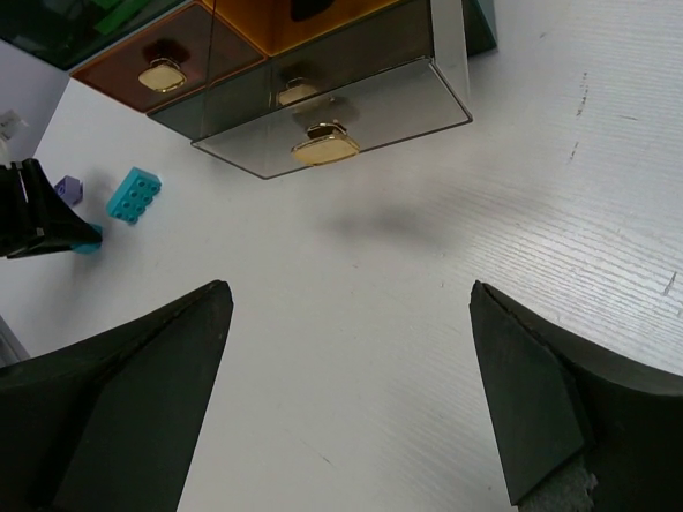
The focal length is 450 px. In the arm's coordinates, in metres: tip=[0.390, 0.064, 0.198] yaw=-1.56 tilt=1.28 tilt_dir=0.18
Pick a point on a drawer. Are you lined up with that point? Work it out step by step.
Drawer: at (188, 50)
Where the gripper would land if lowered vertically: (495, 349)
Offset right in the picture ≈ -0.189 m
Offset up in the picture ≈ 0.228 m
Picture right, in the arm's axes = (cos(yaw), sin(yaw)) = (cos(-1.56), sin(-1.56)) = (0.011, -1.000)
Picture up, in the arm's axes = (-sin(yaw), cos(yaw)) = (1.000, 0.011)
Move = offset right * picture right + offset up * picture up = -0.189 * (0.011, -1.000) + 0.228 * (1.000, 0.011) = (0.226, 0.192) m
Target = tip + move = (0.390, 0.064) + (0.226, 0.192) = (0.616, 0.256) m
Length of the move = sqrt(0.226^2 + 0.192^2) = 0.297 m
Lined up (within 0.02 m)? 0.297 >= 0.02, so no
